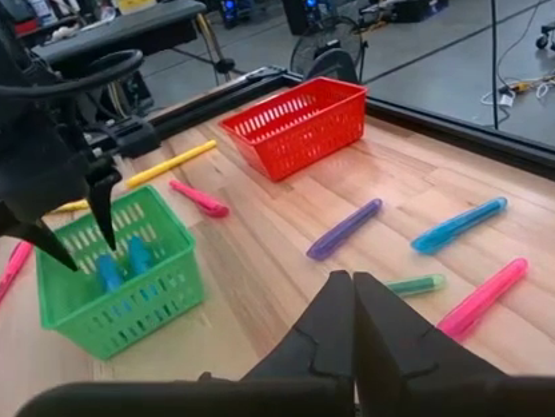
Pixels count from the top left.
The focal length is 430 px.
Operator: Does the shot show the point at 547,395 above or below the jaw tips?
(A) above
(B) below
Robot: B
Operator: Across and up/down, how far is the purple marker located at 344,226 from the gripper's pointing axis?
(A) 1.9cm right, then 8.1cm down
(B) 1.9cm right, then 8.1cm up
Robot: A
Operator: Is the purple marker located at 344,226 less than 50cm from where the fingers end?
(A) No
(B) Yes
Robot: B
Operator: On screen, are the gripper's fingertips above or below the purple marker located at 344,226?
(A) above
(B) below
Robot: B
